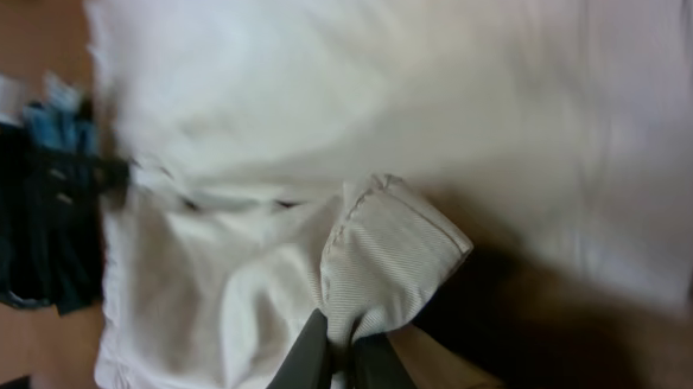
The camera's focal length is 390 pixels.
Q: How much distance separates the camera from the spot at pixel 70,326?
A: Around 594 millimeters.
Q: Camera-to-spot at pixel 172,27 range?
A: Around 353 millimeters.
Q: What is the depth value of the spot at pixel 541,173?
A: Around 153 millimeters.
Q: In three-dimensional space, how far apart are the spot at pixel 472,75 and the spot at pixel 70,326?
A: Around 696 millimeters.
